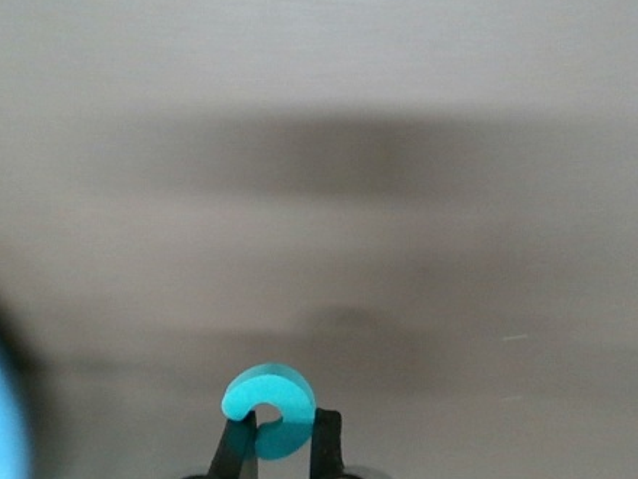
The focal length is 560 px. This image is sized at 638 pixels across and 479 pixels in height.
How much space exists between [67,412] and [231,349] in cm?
8.2

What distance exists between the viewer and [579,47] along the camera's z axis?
191 mm

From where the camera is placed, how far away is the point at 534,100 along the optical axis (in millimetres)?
198

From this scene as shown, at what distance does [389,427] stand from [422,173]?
0.364ft

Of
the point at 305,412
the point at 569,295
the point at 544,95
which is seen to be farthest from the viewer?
the point at 569,295

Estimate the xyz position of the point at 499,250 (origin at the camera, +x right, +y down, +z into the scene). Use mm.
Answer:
(69, 4, 215)

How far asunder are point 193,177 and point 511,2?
12.9 cm

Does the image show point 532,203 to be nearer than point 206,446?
Yes

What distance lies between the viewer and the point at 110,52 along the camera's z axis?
201mm

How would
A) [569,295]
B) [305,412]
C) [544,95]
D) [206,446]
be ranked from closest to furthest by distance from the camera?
[305,412], [544,95], [569,295], [206,446]

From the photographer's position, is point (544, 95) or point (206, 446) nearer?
point (544, 95)

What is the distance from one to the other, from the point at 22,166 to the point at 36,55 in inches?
1.67

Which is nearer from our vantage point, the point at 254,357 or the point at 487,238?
the point at 487,238

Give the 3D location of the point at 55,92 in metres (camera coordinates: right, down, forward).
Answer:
(-0.097, -0.054, 0.206)

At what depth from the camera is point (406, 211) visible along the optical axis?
21.3 cm

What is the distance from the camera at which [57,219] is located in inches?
8.70

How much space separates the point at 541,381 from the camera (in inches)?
9.11

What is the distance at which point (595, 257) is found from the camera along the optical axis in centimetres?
21.4

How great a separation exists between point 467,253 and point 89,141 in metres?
0.150

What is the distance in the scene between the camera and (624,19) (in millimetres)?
188

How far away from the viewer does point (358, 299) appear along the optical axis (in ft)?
0.737

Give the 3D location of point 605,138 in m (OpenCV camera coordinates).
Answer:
(0.103, -0.036, 0.200)

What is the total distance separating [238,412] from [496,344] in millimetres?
120
